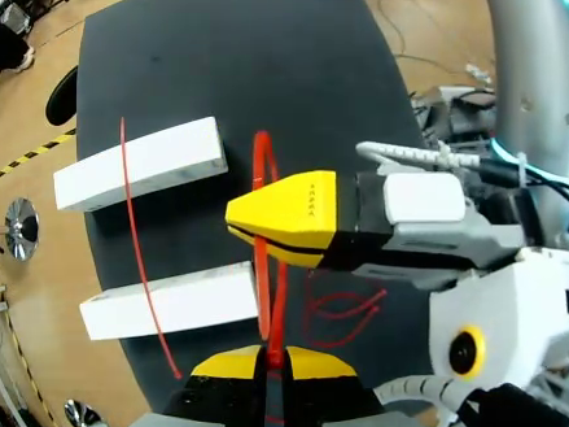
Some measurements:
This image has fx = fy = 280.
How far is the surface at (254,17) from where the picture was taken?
47.8 cm.
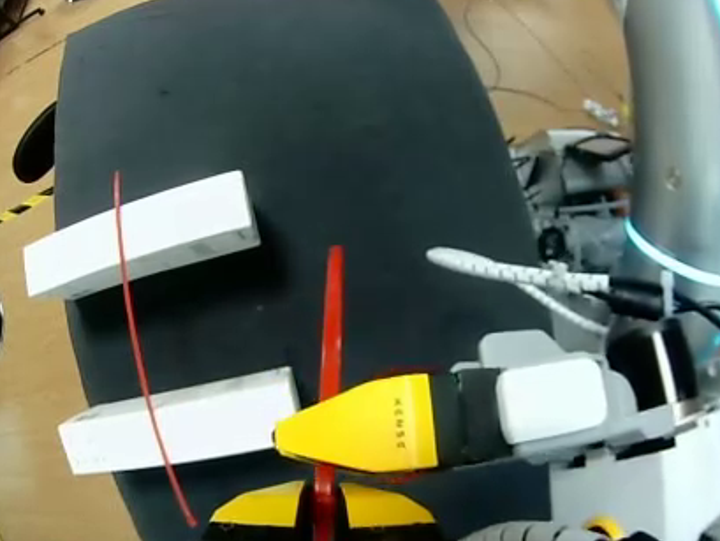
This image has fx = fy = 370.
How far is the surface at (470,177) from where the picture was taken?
52.3 cm.
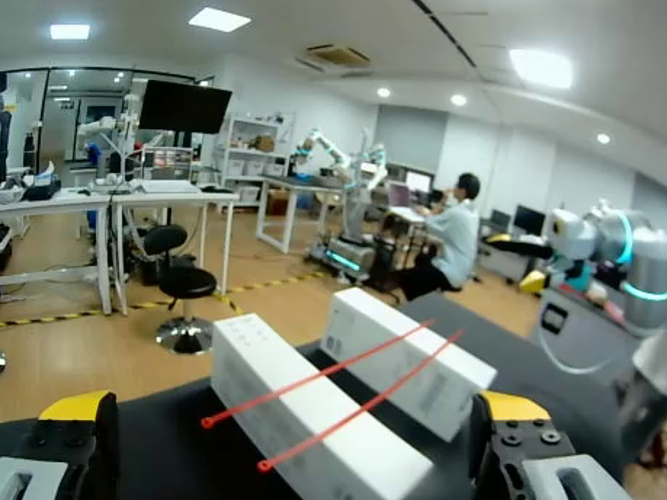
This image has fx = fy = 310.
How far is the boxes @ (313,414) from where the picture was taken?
24.4 cm.
